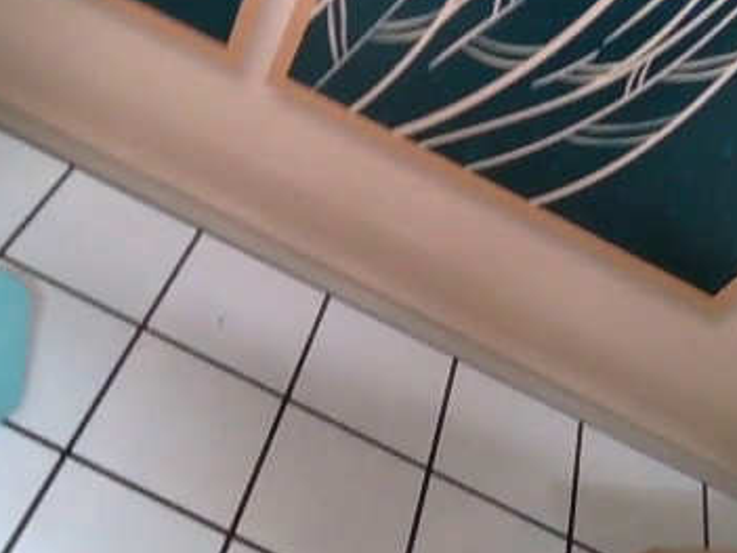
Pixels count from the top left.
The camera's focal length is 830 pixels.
Does the surface at (91,350) sit beyond the 1 metre mark from the camera? nope
Does the surface at (288,511) sit beyond the 1 metre mark from the camera? nope
Does the surface at (580,87) sit beyond the 0.36 metres mark from the camera? yep
Does the surface at (708,43) sit beyond the 0.3 metres mark from the camera? yep
Does the surface at (683,461) sit beyond the 0.4 metres mark from the camera? yep
Does the surface at (502,457) sit beyond the 1 metre mark from the camera? nope
What's the depth of the surface at (666,490) in this frame? Give it in meters. 0.597 metres
